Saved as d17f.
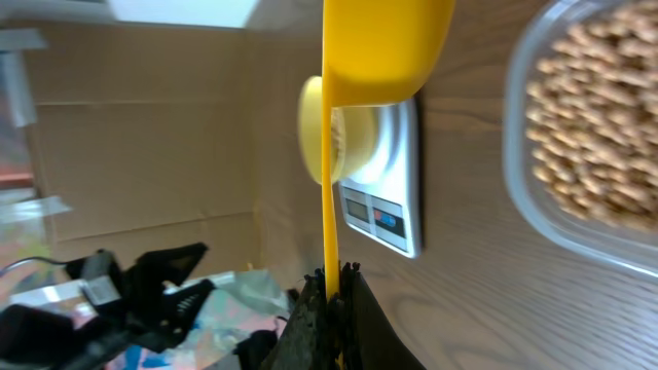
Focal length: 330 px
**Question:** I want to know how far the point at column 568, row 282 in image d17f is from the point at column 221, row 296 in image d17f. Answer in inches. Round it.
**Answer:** 44

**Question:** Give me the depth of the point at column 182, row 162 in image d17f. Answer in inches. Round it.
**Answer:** 41

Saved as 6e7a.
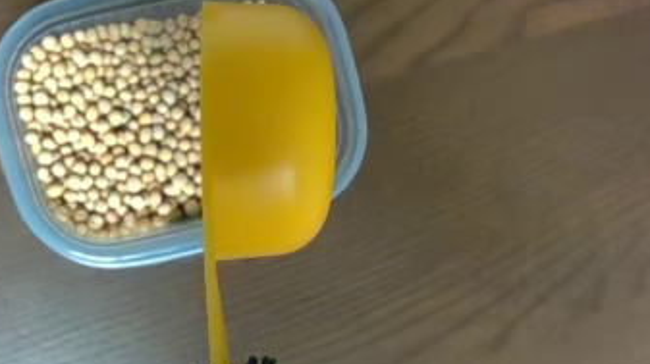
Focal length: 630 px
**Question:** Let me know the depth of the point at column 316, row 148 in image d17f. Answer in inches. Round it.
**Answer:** 16

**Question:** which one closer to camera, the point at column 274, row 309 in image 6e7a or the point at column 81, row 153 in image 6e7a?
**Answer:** point at column 81, row 153 in image 6e7a

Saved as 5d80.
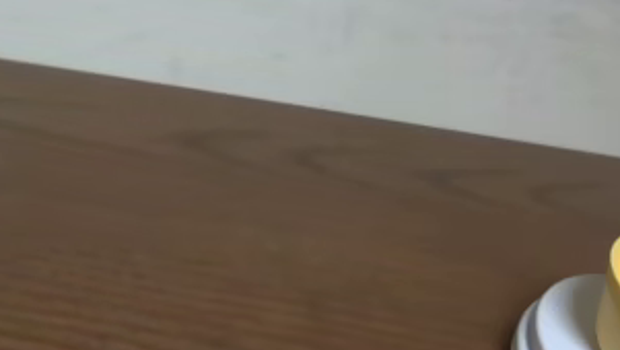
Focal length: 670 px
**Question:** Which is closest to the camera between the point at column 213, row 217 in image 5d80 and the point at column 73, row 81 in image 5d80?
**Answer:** point at column 213, row 217 in image 5d80

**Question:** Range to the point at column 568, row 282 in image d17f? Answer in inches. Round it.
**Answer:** 9

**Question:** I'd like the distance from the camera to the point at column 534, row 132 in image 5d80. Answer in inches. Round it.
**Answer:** 26

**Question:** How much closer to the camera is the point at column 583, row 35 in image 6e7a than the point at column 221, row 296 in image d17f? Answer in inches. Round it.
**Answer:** 28

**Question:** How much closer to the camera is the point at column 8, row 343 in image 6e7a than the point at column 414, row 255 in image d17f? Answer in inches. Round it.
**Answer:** 2

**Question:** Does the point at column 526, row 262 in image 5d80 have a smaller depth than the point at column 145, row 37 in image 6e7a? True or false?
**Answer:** False.

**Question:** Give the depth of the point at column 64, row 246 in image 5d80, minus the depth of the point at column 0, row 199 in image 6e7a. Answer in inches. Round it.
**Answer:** 3

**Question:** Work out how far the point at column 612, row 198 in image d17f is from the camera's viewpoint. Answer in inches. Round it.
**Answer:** 6

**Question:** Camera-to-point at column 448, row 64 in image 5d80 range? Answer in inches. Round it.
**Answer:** 24

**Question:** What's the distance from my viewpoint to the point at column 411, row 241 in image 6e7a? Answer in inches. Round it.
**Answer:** 15

